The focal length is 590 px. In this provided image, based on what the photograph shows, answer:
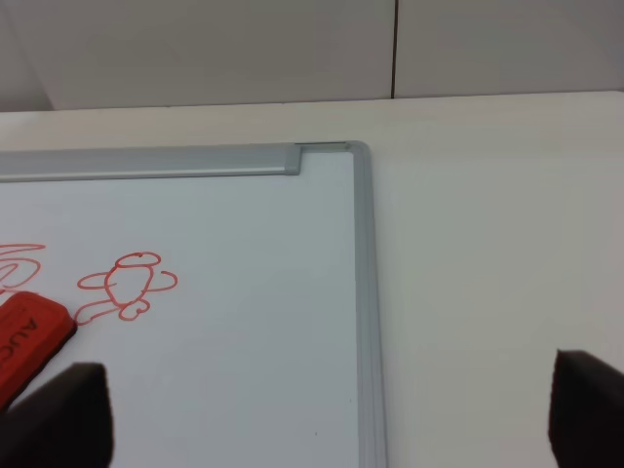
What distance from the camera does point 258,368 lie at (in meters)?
0.432

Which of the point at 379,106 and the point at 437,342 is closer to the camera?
the point at 437,342

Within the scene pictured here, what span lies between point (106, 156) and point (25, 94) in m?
0.168

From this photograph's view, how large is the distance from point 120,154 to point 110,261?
0.160m

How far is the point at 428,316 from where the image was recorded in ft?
1.502

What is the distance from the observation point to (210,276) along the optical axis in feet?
1.647

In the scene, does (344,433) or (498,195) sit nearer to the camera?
(344,433)

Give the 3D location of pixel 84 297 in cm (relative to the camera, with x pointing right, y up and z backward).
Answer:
(-18.9, -5.0, -49.5)

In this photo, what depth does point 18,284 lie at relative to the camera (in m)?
0.511

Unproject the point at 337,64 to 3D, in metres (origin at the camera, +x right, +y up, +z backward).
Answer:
(0.032, 0.198, -0.673)

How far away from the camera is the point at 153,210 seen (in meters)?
0.570

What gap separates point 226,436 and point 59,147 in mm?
423

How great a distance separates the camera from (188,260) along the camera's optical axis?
517 mm

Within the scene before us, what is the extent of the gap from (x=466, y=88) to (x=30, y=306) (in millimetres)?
513

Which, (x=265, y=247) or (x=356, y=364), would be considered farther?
(x=265, y=247)

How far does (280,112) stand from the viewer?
69.2 centimetres

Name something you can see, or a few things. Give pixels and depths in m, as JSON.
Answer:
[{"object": "eraser", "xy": [24, 341], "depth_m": 0.438}]

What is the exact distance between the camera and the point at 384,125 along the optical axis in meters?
0.656
